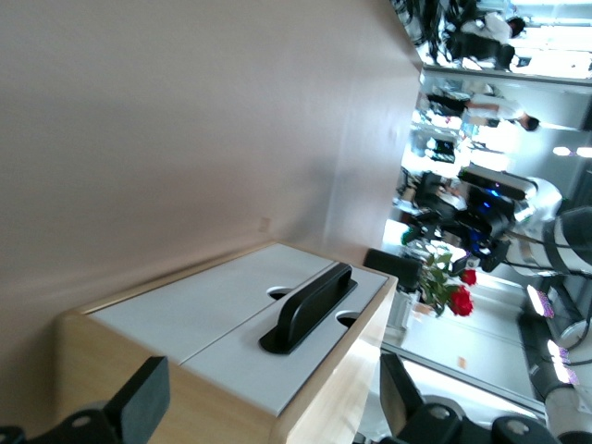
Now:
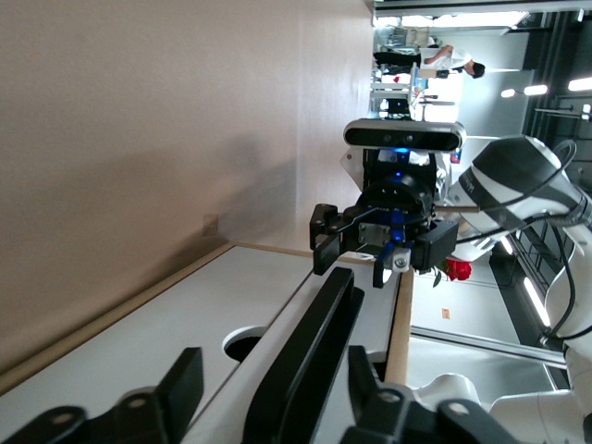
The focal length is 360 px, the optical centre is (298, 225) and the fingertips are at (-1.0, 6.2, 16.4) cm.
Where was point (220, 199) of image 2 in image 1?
[273, 208]
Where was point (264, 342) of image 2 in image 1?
[290, 293]
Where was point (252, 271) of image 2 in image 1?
[288, 259]
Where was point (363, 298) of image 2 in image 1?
[357, 287]
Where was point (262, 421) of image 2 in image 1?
[288, 314]
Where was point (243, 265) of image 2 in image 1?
[283, 255]
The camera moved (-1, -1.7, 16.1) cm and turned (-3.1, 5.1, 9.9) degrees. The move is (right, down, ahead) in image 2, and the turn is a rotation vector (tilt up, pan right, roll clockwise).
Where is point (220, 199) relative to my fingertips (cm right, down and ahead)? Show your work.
Match in image 1: (273, 208)
Lens distortion: small
With the camera's turn undone = (273, 208) rotated by (3.1, -5.1, -9.9) degrees = (236, 196)
Disparity in x = 236 - 220 = 16 px
Pixels from centre = 236 - 298 = -62 px
Depth = (focal length × move right - pixels from centre × move ahead) / disparity = (360 × (-1) - (-62) × 16.1) / 16 = (-360 - (-998.2)) / 16 = 638.2 / 16 = 39.9 cm
Right of the camera = (x - centre x) × depth / focal length = (220 - 298) × 39.9 / 360 = -8.6 cm
Down from the camera = (y - centre y) × depth / focal length = (199 - 225) × 39.9 / 360 = -2.9 cm
Offset = (right, down, depth) - fingertips = (-8.6, -2.9, 39.9) - (-1.0, 6.2, 16.4) = (-7.6, -9.1, 23.5) cm
Would the fingertips close on that exact spot? no
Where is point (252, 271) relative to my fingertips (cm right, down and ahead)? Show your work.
Match in image 1: (288, 259)
Lens distortion: small
With the camera's turn undone = (288, 259) rotated by (3.1, -5.1, -9.9) degrees = (260, 244)
Disparity in y = 244 - 271 = -27 px
Pixels from centre = 244 - 225 = 19 px
Depth = (focal length × move down - pixels from centre × move ahead) / disparity = (360 × (-1.7) - 19 × 16.1) / (-27) = (-612 - 305.9) / (-27) = -917.9 / (-27) = 34.0 cm
Right of the camera = (x - centre x) × depth / focal length = (252 - 298) × 34.0 / 360 = -4.3 cm
Down from the camera = (y - centre y) × depth / focal length = (271 - 225) × 34.0 / 360 = 4.3 cm
Offset = (right, down, depth) - fingertips = (-4.3, 4.3, 34.0) - (-1.0, 6.2, 16.4) = (-3.3, -1.9, 17.6) cm
Would the fingertips close on that exact spot? no
